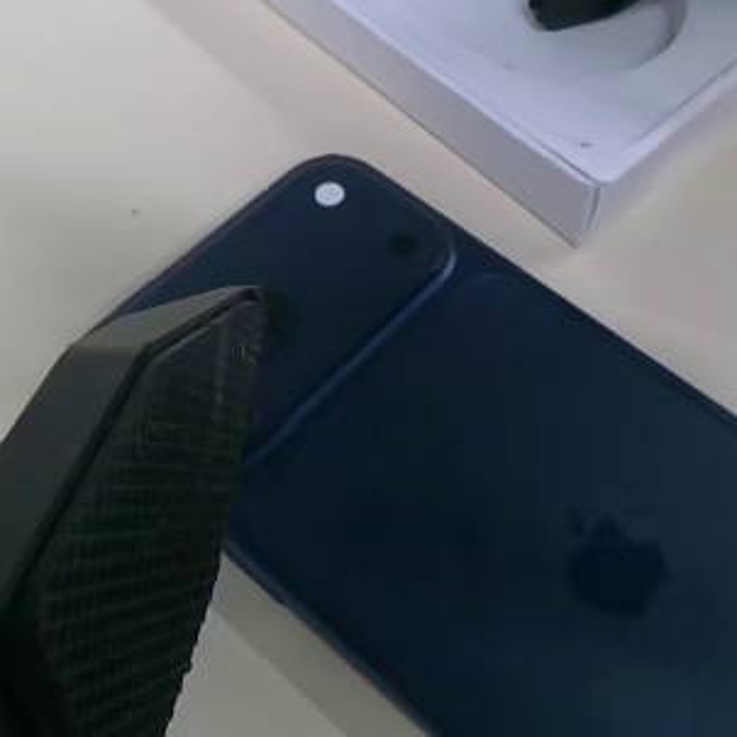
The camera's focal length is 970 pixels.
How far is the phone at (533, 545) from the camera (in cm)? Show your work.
Actual span ≈ 7.4 cm
Edges: (416, 716), (657, 367)
Span in pixels = √((657 - 416)² + (716 - 367)²) = 424 px
Distance from the camera = focal length × actual span / span in pixels = 970 × 7.4 / 424 = 16.9 cm
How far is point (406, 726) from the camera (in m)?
0.150
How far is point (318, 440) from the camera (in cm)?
17.0
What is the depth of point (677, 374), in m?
0.184
